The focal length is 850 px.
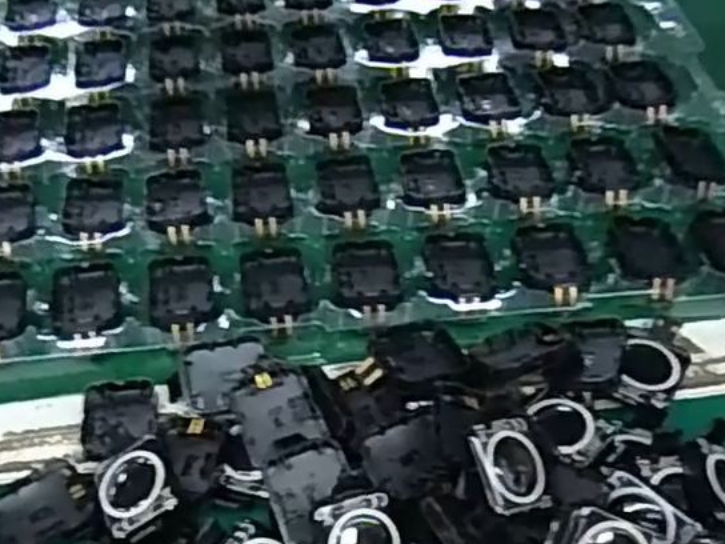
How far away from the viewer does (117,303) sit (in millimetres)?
401

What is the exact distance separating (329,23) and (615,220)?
0.232 metres

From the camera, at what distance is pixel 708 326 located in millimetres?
419

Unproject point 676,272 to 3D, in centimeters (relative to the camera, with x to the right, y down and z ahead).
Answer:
(15.3, 0.1, 43.6)

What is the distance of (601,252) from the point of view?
43.9cm

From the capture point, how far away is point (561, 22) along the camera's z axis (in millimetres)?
581

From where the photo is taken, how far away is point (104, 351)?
38.8 centimetres

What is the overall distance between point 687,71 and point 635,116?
0.053 m

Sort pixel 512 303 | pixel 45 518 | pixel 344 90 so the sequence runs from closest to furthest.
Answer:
pixel 45 518
pixel 512 303
pixel 344 90

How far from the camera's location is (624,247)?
1.457ft

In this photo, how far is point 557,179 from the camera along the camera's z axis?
0.480 m

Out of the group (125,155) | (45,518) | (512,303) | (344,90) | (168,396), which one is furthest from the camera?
(344,90)

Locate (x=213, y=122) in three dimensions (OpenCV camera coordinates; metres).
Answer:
(-0.087, -0.087, 0.498)

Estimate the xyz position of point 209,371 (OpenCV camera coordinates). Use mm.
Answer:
(-69, 45, 376)

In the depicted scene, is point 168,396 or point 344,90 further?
point 344,90

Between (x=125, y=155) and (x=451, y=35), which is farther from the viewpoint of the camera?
(x=451, y=35)

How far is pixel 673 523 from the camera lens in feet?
1.067

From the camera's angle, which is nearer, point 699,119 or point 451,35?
point 699,119

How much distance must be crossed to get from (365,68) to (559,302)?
0.673 ft

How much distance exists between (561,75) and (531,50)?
29 mm

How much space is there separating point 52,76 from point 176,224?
0.155m

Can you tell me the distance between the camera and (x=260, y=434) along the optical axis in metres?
0.346

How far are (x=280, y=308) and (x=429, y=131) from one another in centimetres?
15.6
